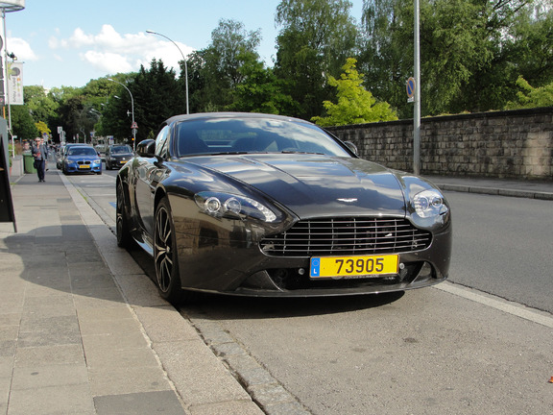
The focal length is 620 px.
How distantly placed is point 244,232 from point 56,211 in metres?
8.57

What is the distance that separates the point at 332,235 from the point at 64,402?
1883 mm

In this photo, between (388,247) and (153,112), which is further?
(153,112)

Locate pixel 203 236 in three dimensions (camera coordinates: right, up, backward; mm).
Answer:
(-480, -191, -4071)

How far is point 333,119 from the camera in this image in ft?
130

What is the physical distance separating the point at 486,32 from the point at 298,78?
2266 centimetres

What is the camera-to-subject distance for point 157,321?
4.03m

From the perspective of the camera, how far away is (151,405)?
273cm

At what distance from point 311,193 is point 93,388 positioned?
6.07 feet

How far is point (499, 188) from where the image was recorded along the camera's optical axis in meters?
15.9

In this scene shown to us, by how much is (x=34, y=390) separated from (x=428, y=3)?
4162cm

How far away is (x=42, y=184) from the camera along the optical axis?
2240 cm

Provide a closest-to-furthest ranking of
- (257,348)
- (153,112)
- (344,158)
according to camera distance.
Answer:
(257,348), (344,158), (153,112)

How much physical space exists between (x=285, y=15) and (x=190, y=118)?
53693mm

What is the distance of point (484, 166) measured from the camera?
20372mm

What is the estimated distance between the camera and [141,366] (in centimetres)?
319

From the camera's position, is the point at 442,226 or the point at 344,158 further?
the point at 344,158

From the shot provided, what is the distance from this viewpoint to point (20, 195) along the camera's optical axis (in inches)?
655

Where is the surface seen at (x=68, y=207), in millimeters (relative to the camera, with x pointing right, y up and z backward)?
(-4148, -9, -12406)

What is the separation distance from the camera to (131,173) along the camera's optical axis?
650 cm

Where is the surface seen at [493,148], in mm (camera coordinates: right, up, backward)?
(6871, 1866, -19858)

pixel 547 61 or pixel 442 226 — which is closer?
pixel 442 226

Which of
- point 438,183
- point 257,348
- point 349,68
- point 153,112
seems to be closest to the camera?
point 257,348
